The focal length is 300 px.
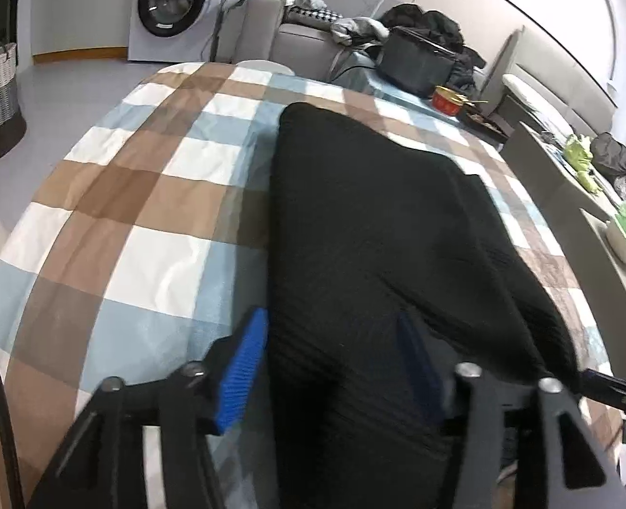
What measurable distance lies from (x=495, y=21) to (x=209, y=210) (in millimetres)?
3217

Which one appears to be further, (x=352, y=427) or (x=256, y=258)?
(x=256, y=258)

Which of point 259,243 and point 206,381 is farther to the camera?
point 259,243

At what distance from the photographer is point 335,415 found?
13.7cm

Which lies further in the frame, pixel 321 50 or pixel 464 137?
pixel 321 50

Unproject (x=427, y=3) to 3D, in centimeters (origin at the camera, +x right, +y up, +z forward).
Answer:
(96.2, 217.8, 174.5)

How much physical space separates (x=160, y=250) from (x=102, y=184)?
0.373ft

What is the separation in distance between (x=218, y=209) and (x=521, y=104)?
2977 mm

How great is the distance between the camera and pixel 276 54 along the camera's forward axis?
1.419 meters

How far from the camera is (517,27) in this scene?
1.734 meters

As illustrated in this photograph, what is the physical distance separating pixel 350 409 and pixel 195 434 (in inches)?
4.06

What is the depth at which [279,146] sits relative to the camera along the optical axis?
0.272m

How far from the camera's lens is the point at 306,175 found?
243mm

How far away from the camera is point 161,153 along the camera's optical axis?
0.274 meters

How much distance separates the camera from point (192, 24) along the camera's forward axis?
1.346 metres

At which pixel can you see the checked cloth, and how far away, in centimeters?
(138, 204), 22.7 centimeters

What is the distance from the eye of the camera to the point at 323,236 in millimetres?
208

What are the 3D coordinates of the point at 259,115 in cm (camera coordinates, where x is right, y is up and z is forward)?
(-7.4, 18.5, 36.4)

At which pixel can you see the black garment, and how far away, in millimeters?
(377, 243), 221 millimeters
